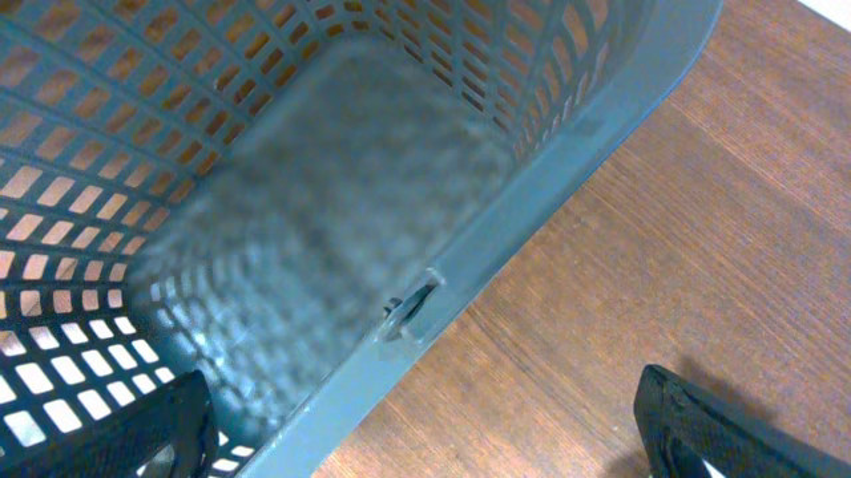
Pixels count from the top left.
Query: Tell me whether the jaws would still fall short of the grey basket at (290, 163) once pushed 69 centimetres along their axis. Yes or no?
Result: no
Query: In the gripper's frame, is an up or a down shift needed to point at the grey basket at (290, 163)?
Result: down
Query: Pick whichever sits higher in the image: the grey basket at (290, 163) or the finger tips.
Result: the grey basket at (290, 163)
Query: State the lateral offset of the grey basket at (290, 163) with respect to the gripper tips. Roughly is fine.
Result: left by 13 centimetres
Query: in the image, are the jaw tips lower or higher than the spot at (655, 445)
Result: higher
